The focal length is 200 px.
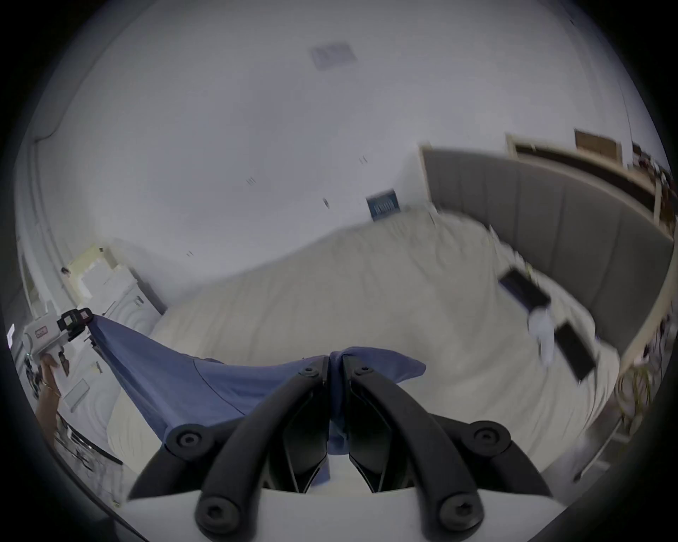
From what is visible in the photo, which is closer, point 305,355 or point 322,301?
point 305,355

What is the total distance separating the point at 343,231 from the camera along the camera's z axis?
109.5cm

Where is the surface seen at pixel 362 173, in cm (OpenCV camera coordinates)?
(12.8, -53.4, 100.7)

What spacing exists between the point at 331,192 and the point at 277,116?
20.47 inches

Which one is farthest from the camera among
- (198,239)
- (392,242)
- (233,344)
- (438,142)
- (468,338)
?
(198,239)

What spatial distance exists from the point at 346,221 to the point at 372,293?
639 mm

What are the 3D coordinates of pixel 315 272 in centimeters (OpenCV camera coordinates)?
(-10.1, 0.4, 83.7)

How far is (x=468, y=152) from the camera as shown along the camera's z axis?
0.549 m

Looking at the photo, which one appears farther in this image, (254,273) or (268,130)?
(254,273)

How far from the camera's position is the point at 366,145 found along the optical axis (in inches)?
36.51

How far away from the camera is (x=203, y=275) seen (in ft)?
3.970

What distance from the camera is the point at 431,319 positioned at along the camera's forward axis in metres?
0.460

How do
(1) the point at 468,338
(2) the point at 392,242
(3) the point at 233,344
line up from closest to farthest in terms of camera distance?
(1) the point at 468,338
(3) the point at 233,344
(2) the point at 392,242

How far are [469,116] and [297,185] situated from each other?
3.842 feet

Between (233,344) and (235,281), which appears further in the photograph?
(235,281)

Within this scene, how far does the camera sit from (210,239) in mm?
1092

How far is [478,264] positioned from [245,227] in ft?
3.801

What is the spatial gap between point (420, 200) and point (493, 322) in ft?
3.039

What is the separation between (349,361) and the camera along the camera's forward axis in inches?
3.82

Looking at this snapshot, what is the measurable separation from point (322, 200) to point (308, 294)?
0.583 meters

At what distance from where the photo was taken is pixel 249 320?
28.07 inches

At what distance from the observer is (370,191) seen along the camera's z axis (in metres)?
1.061

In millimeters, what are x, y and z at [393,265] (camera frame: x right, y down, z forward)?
(190, -22, 686)
